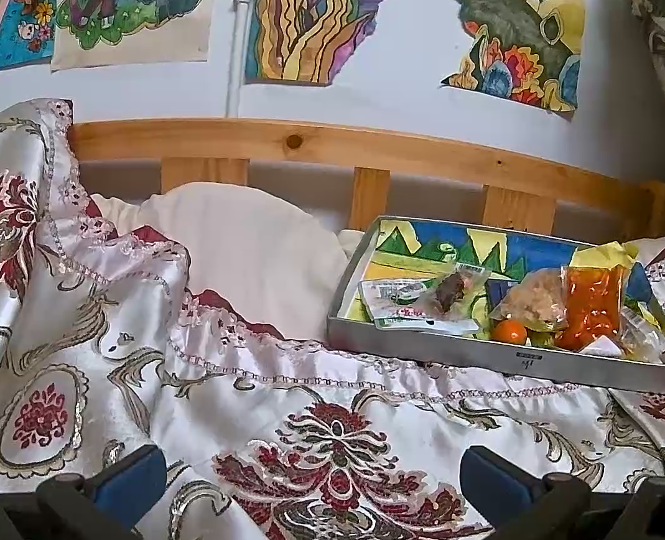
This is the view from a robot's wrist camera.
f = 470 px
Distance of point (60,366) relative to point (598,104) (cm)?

82.4 cm

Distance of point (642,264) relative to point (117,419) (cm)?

58.2 cm

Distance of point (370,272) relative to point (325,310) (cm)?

8.8 cm

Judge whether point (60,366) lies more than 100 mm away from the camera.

yes

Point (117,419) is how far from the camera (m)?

0.213 m

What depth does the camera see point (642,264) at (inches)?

19.3 in

